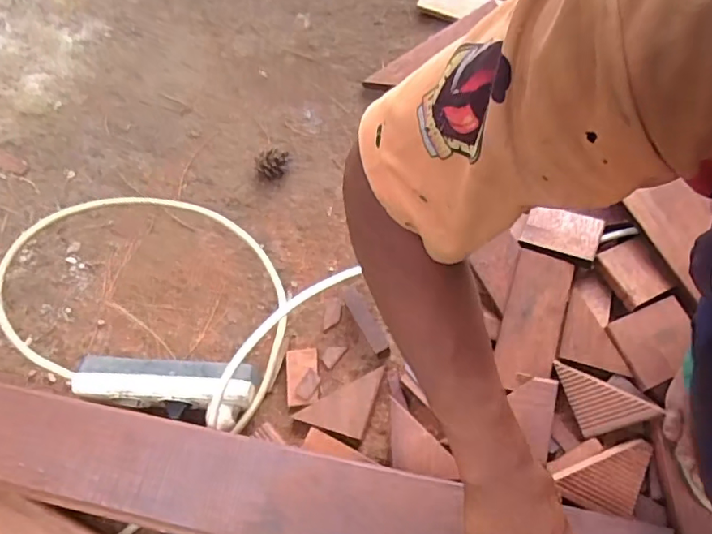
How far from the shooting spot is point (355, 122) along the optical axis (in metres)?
0.802

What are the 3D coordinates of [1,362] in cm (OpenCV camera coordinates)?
(-42.2, 11.3, 72.5)

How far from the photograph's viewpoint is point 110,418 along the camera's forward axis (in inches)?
23.40

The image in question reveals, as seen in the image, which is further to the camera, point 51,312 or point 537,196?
point 51,312

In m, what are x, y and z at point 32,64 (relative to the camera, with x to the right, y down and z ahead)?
(-0.505, -0.320, 0.927)

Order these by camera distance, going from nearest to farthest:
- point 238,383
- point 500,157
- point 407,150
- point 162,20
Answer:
point 500,157, point 407,150, point 238,383, point 162,20

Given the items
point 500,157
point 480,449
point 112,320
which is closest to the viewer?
point 500,157

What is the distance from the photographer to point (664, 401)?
0.550 meters

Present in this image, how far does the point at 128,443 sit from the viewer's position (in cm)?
58.2

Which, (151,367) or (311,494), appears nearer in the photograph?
(311,494)

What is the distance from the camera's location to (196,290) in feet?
2.386

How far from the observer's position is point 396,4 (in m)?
0.857

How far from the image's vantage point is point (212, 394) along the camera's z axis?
614mm

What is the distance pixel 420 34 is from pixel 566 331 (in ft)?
1.611

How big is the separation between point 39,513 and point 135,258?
0.301 metres

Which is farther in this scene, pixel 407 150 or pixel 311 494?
pixel 311 494

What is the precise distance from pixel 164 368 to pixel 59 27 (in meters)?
0.657

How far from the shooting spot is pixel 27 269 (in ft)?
2.542

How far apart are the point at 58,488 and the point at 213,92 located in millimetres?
559

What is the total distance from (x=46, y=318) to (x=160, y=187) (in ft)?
0.713

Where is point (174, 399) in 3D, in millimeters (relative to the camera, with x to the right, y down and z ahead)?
(-190, 141, 623)

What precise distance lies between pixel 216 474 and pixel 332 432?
0.126 m

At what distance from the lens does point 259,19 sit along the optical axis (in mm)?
901
